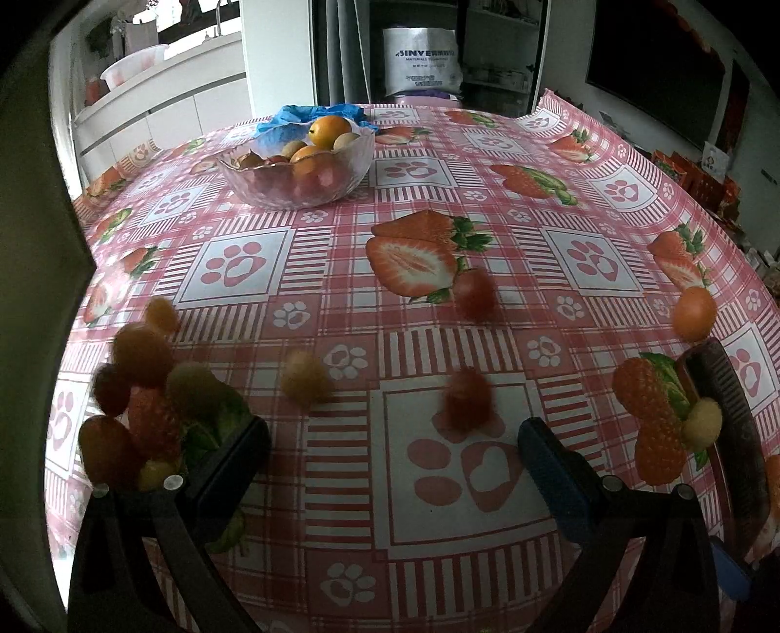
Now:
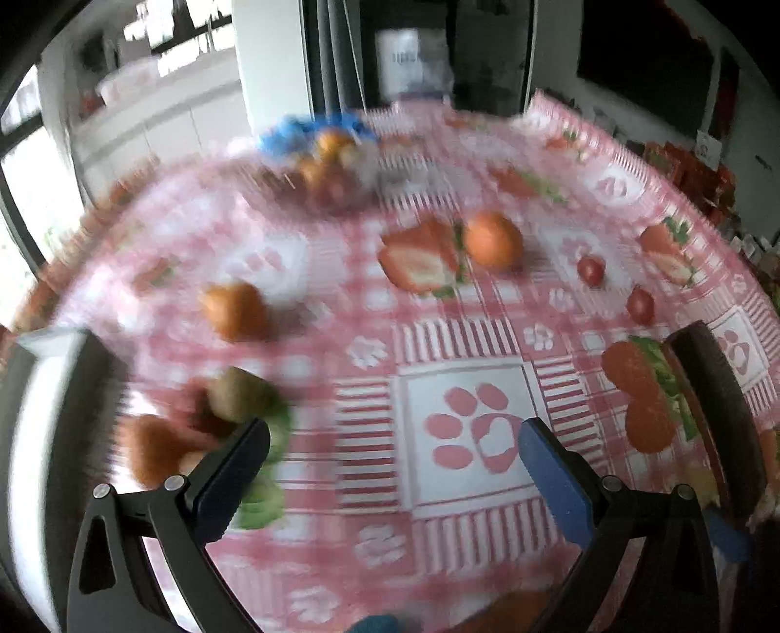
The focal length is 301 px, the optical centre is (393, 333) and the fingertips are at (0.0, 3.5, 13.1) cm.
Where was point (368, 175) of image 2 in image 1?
[364, 165]
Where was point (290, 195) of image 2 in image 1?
[277, 184]
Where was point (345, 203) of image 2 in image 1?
[336, 193]
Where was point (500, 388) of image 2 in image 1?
[498, 411]
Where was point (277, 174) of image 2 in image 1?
[265, 161]
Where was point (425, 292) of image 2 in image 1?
[417, 295]
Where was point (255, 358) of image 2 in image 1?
[224, 362]
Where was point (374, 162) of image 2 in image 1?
[371, 153]
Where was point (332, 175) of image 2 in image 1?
[323, 163]
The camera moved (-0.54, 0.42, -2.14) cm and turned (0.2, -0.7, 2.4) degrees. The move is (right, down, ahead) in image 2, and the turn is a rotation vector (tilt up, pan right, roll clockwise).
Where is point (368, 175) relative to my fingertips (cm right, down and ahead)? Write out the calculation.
Match in image 1: (364, 165)
Lens distortion: too large to triangulate
Depth by eye ≈ 22.1 cm
Right of the camera ≈ -2.0 cm
Down from the camera ≈ -12.9 cm
Offset = (right, down, depth) - fingertips = (-2.0, -12.9, 22.1) - (0.0, 3.5, 13.1) = (-2.0, -16.4, 9.0) cm
Between the fingers? no
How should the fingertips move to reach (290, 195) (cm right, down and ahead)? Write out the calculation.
Match in image 1: (277, 184)
Lens distortion: too large to triangulate
Depth by eye ≈ 19.8 cm
Right of the camera ≈ -7.6 cm
Down from the camera ≈ -10.2 cm
Offset = (right, down, depth) - fingertips = (-7.6, -10.2, 19.8) - (0.0, 3.5, 13.1) = (-7.6, -13.7, 6.7) cm
Between the fingers? no
